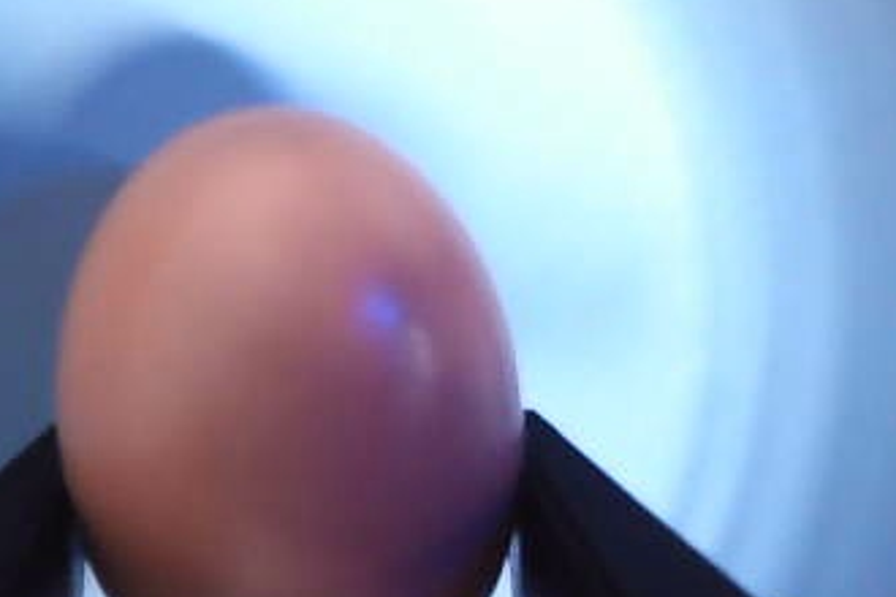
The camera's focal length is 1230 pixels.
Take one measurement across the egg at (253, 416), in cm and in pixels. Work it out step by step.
Actual size ~ 4.1 cm
Edge pixels: (58, 416), (519, 416)
Size in pixels = 519 - 58 = 461 px
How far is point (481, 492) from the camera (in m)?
0.104
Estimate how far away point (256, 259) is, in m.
0.101
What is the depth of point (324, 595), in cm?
9.8
